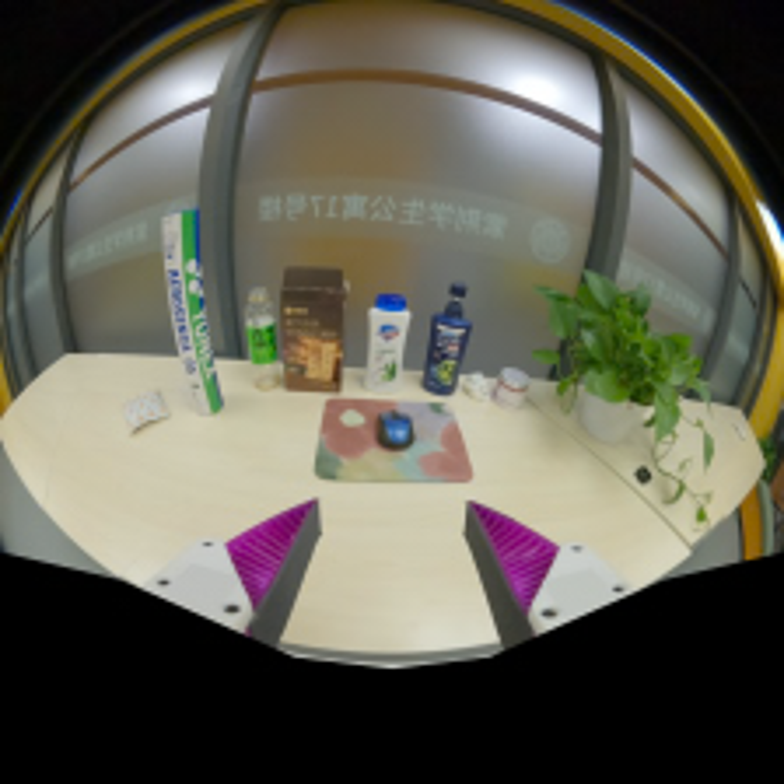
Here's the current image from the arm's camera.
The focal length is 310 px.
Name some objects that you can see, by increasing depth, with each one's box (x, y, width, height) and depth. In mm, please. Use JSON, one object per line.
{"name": "small white object", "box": [144, 539, 108, 95], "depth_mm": 68}
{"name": "small white object", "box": [528, 542, 102, 92], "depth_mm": 70}
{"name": "small black object", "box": [634, 466, 17, 17], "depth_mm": 478}
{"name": "green potted plant", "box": [532, 270, 182, 252], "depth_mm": 478}
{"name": "small white packet", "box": [126, 392, 42, 42], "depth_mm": 481}
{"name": "colorful mouse pad", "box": [315, 399, 157, 84], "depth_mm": 501}
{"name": "small black object", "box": [378, 410, 35, 38], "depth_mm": 507}
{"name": "brown box", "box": [280, 266, 66, 126], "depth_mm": 512}
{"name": "clear plastic bottle", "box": [245, 287, 35, 101], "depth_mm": 536}
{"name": "white bottle", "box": [364, 294, 49, 98], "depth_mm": 557}
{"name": "dark blue pump bottle", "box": [424, 284, 48, 112], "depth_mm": 575}
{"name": "small white object", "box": [494, 368, 34, 42], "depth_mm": 618}
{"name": "small white object", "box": [462, 371, 28, 31], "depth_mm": 660}

